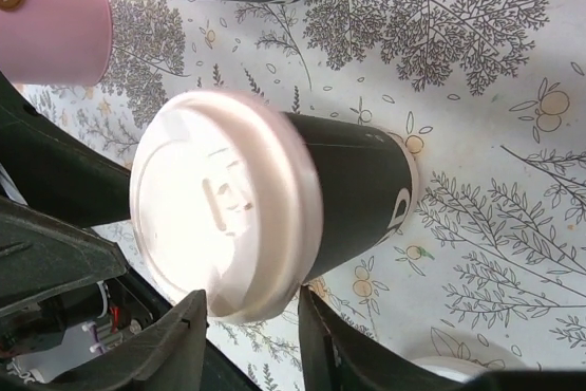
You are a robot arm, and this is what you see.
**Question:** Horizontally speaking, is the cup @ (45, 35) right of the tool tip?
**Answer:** Nope

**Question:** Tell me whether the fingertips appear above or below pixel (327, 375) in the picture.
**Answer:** Above

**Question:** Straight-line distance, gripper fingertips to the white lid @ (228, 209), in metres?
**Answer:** 0.035

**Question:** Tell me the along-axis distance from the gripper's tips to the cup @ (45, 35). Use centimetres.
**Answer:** 25.4

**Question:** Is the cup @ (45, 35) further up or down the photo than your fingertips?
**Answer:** Up

